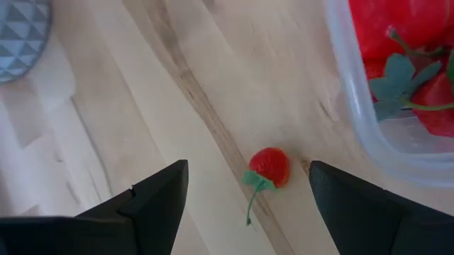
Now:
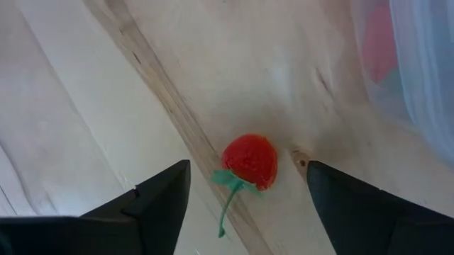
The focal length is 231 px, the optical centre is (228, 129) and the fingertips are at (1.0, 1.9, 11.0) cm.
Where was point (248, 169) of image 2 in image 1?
[268, 172]
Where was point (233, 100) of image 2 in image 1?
[258, 124]
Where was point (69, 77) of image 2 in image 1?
[145, 107]
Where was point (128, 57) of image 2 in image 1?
[185, 94]
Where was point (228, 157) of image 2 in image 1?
[254, 164]
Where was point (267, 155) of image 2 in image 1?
[282, 162]
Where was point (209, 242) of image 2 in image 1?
[238, 230]
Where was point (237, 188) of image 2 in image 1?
[260, 187]
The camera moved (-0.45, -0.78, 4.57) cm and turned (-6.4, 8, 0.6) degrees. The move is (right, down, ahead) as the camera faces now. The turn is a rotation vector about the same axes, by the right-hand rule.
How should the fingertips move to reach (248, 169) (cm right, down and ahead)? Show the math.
In image 1: (268, 172)
Lens distortion: small
With the camera's turn undone = (268, 172) rotated by (6.4, -8, -0.6) degrees = (235, 145)
Disparity in y = 145 - 169 = -24 px
Pixels from centre = 145 - 129 = 16 px
Depth = (focal length * move down - pixels from centre * move ahead) / disparity = (231 * (-0.78) - 16 * 4.57) / (-24) = (-180.18 - 73.12) / (-24) = -253.3 / (-24) = 10.6 cm
Right of the camera = (x - centre x) * depth / focal length = (248 - 228) * 10.6 / 231 = 0.9 cm
Down from the camera = (y - centre y) * depth / focal length = (169 - 129) * 10.6 / 231 = 1.8 cm
From the fingertips = (right, down, depth) - fingertips = (0.9, 1.8, 10.6) - (1.0, 1.9, 11.0) = (-0.1, -0.1, -0.4) cm
Between the fingers? yes
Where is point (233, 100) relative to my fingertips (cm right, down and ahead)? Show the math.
In image 1: (258, 124)
Lens distortion: small
With the camera's turn undone = (258, 124) rotated by (6.4, -8, -0.6) degrees = (225, 98)
Disparity in x = 225 - 233 = -8 px, too small to triangulate
Estimated depth ~ 11.7 cm
Right of the camera = (x - centre x) * depth / focal length = (233 - 228) * 11.7 / 231 = 0.3 cm
Down from the camera = (y - centre y) * depth / focal length = (100 - 129) * 11.7 / 231 = -1.5 cm
From the fingertips = (right, down, depth) - fingertips = (0.3, -1.5, 11.7) - (1.0, 1.9, 11.0) = (-0.7, -3.4, 0.7) cm
Between the fingers? no
